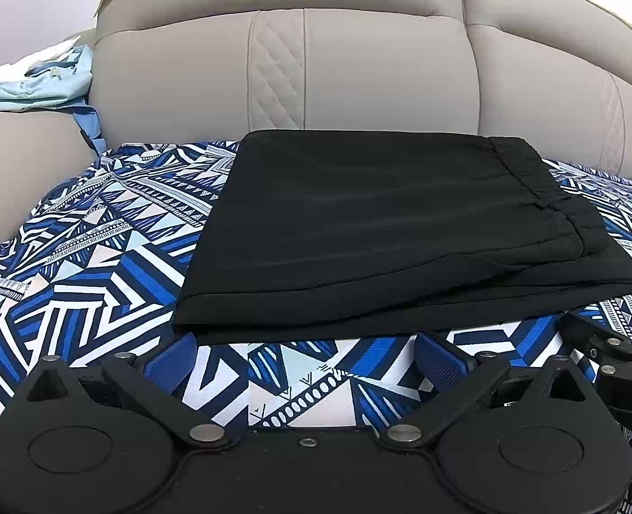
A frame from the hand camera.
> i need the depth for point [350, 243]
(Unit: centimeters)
Around 17.8 cm.
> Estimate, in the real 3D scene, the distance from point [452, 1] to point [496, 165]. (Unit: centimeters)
Close to 42.0 cm.
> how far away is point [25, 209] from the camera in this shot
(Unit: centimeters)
Its depth is about 29.6 cm.
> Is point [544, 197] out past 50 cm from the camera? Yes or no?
No
